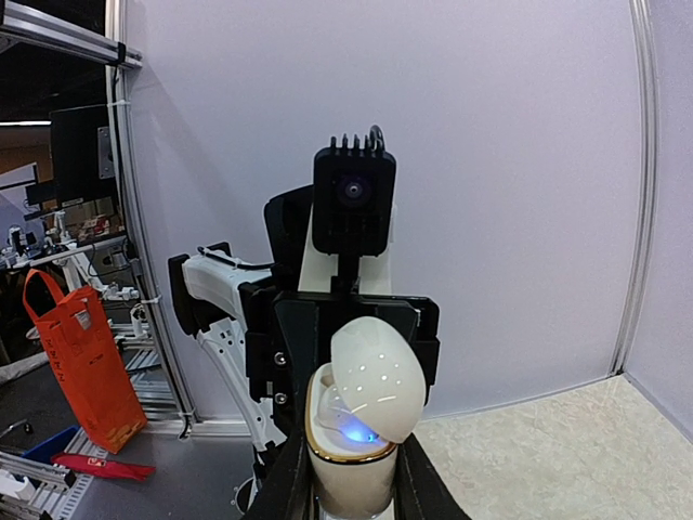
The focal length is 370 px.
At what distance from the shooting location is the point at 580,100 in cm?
56.0

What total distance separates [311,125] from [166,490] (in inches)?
26.81

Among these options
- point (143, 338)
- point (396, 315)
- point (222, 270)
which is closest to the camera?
point (396, 315)

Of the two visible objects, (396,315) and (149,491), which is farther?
(149,491)

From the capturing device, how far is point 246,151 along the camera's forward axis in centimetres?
56.8

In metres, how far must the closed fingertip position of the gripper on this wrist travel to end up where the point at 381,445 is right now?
0.020

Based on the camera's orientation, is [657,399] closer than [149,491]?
No

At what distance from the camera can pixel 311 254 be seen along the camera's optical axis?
19.6 cm

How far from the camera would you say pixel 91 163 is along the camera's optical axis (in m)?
0.623

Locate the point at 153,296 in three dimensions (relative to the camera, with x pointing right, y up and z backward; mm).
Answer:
(-358, -69, -613)

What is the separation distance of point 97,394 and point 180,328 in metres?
0.222

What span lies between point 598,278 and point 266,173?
701 millimetres

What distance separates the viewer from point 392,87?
21.58 inches

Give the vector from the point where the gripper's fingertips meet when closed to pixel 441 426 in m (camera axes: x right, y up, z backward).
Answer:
(0.182, -0.276, -0.567)

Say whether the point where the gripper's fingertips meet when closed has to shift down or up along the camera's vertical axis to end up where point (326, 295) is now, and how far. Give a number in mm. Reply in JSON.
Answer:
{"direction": "up", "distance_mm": 34}

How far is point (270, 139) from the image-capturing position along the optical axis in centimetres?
56.5

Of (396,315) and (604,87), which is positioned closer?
(396,315)

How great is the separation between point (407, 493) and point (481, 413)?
0.713 m

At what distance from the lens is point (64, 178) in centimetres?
58.7

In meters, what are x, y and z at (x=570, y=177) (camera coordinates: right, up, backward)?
(0.421, 0.155, -0.604)

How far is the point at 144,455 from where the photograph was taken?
0.593 meters

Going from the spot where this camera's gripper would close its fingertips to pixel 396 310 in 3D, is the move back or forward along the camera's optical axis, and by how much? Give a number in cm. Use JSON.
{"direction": "forward", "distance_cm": 7.9}

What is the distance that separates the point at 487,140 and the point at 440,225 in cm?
17.1

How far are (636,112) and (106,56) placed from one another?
97.8 cm

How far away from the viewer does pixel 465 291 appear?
0.657 meters

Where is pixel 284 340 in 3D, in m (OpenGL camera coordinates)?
(-0.027, -0.034, -0.150)

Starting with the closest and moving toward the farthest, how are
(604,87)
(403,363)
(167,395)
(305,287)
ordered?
1. (403,363)
2. (305,287)
3. (604,87)
4. (167,395)
